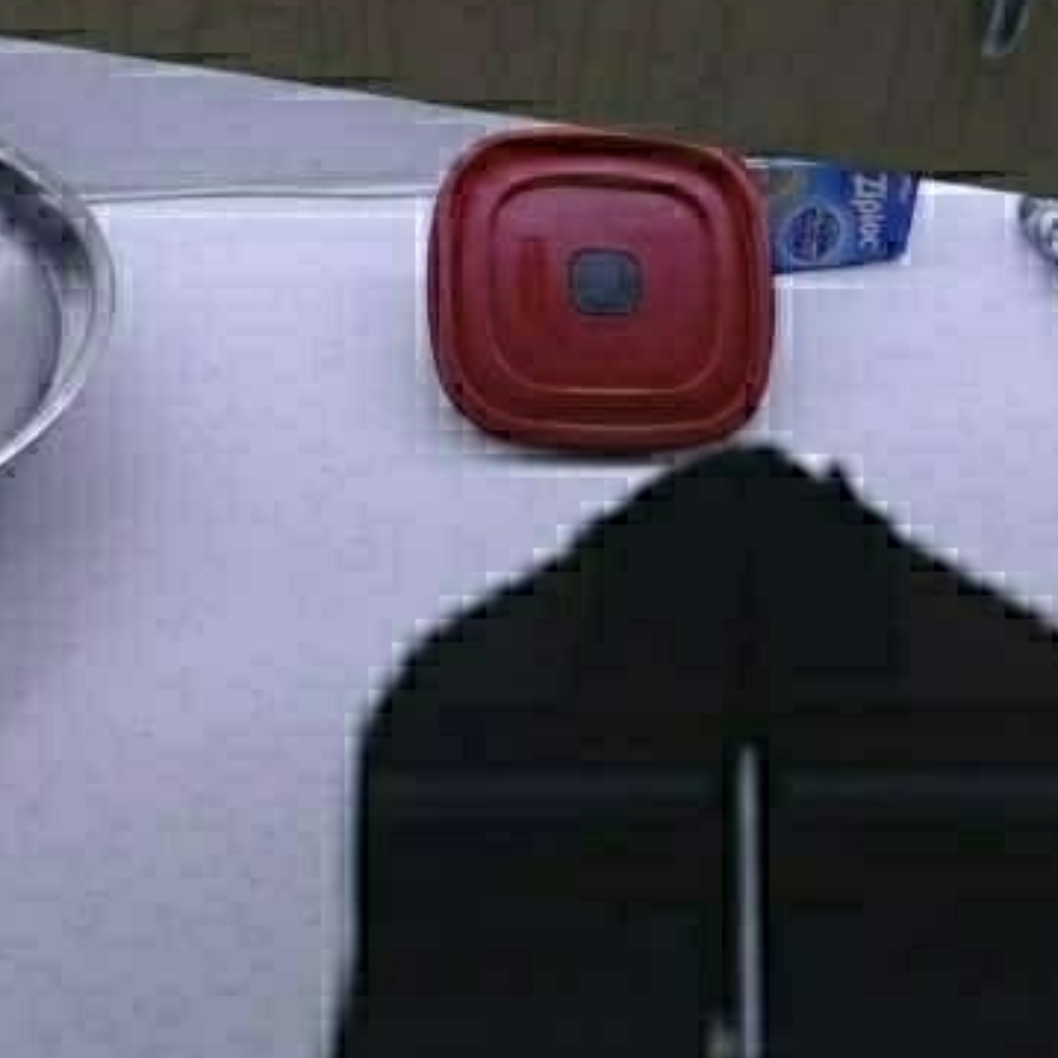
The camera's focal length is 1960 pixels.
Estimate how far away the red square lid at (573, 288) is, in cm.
79.1
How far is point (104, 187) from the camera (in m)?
0.838
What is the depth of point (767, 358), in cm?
79.5
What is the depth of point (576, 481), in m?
0.751
